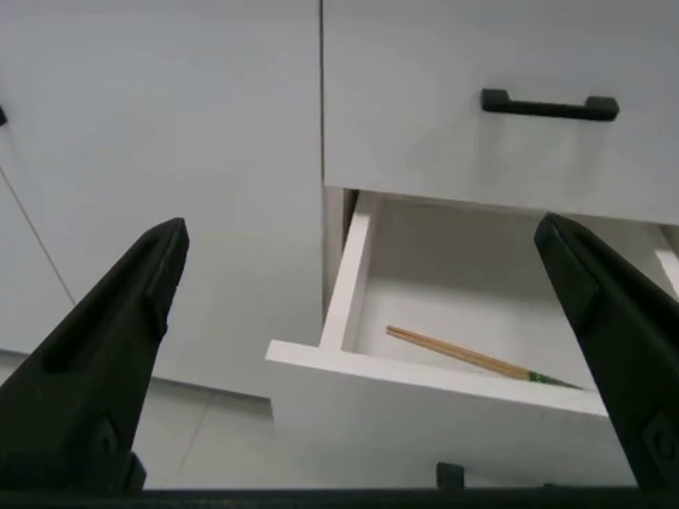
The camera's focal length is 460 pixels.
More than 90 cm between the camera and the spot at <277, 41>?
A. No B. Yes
A

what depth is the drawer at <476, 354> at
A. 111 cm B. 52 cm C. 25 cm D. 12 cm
B

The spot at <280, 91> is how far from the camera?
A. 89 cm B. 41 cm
B

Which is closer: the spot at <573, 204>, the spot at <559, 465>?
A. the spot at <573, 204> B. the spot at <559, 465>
B

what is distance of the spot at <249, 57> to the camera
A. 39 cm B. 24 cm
A

